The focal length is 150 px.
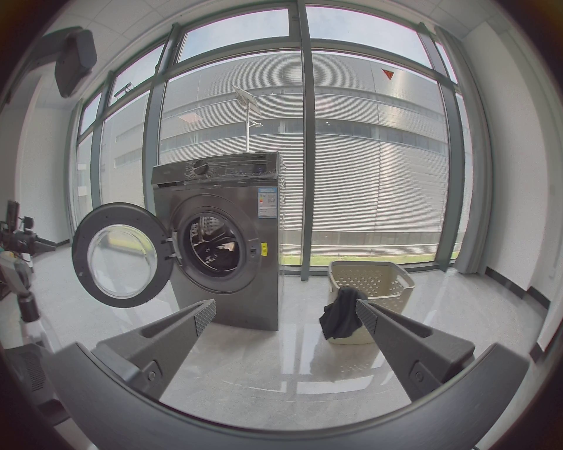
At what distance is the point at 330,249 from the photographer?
1.22m

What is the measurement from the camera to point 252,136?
1.09 metres

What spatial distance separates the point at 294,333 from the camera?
0.68 meters

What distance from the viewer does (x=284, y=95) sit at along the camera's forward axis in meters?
0.99

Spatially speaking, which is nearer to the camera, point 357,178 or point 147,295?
point 147,295

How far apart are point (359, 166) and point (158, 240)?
131.5 centimetres

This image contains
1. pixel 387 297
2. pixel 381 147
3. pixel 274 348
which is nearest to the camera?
pixel 387 297

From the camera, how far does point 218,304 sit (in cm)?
67.0

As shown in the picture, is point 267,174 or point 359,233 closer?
point 267,174

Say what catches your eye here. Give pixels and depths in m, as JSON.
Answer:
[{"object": "basket", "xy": [381, 278], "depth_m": 0.712}]

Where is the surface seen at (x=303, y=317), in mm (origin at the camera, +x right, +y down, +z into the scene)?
(127, 539, 786)

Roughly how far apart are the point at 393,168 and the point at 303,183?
742 mm

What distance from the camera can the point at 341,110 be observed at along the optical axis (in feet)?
3.00

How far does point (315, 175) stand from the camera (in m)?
1.07

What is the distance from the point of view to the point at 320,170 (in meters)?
1.06

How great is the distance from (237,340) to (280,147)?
1267mm

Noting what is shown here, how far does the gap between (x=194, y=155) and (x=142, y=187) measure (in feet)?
2.17

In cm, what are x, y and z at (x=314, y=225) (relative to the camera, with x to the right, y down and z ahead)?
(26.0, 1.3, 117.8)
